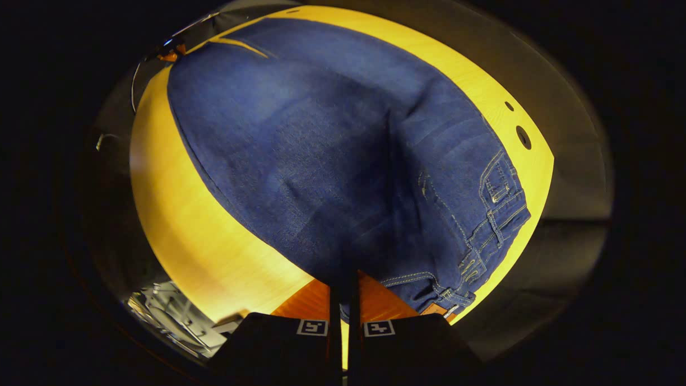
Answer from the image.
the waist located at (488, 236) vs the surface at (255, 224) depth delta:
1 in
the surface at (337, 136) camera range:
6 in
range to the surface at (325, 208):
6 in
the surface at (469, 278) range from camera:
6 in
